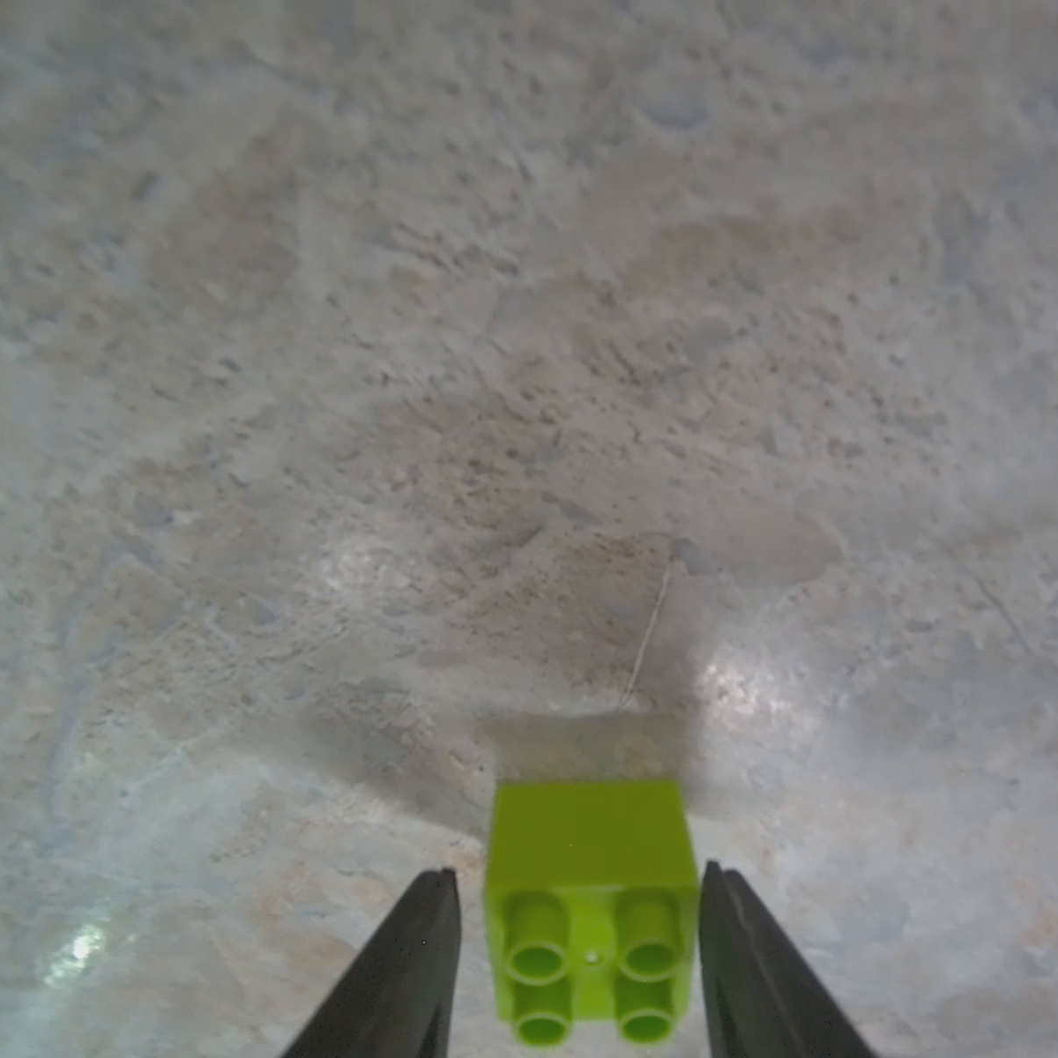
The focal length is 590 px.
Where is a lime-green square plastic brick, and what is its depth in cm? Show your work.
Pixel: (590, 901)
Opposite edges: (486, 915), (697, 912)
Span in pixels = √((697 - 486)² + (915 - 912)²) = 211 px
True span ≈ 3.0 cm
Depth = focal length · true span / span in pixels = 590 · 3.0 / 211 = 8.4 cm
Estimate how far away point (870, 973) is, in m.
0.118
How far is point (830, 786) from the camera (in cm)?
9.6
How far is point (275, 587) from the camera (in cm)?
7.9
